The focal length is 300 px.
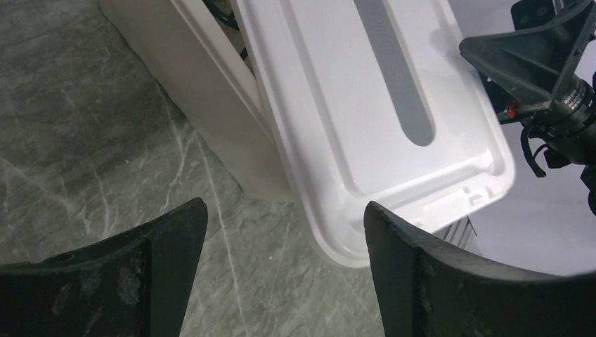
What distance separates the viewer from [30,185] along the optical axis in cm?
22.7

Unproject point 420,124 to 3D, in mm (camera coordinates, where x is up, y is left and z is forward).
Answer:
(34, -91, 223)

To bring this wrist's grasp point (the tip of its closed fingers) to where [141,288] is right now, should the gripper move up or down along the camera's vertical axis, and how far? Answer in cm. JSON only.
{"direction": "down", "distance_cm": 1.7}

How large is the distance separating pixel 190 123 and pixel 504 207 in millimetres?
634

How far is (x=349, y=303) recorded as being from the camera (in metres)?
0.41

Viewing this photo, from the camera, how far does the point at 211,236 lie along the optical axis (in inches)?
12.16

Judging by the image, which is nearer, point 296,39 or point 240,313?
point 296,39

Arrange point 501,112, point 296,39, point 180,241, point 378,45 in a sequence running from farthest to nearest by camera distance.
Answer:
point 501,112, point 378,45, point 296,39, point 180,241

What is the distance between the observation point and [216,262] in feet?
1.01

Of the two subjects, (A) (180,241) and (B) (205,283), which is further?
(B) (205,283)

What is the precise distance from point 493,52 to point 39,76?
14.30 inches

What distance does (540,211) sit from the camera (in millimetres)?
580

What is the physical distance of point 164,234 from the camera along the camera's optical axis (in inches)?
3.98

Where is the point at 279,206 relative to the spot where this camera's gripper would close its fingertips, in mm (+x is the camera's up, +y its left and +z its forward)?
(-26, 15, 218)

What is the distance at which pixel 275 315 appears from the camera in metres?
0.34

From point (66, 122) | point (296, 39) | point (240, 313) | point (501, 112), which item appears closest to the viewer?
point (296, 39)

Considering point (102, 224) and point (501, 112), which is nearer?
point (102, 224)

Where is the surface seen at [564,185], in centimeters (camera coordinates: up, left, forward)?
(-2.7, -47.1, 52.9)

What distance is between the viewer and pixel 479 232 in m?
0.70

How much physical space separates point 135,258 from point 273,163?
15.0 centimetres

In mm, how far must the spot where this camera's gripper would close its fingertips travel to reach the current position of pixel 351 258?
58

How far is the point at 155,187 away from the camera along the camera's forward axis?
0.928ft

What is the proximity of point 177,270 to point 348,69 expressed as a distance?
0.16 meters

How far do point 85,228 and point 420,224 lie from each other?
0.26m

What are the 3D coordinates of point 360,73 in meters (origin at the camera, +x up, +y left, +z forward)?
(0.065, -0.042, 0.202)

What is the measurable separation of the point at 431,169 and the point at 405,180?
0.03 meters

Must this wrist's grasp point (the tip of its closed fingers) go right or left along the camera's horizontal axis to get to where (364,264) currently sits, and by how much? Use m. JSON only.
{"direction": "right", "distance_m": 0.046}
